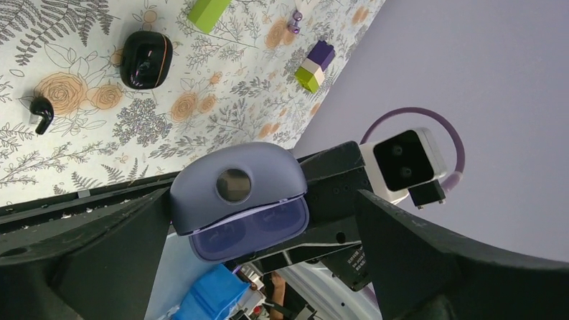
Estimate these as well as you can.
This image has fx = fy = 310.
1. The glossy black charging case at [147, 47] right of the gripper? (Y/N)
N
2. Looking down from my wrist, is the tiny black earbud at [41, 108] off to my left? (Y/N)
Y
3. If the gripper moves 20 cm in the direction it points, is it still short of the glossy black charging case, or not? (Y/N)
N
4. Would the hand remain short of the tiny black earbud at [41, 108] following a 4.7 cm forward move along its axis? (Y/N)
Y
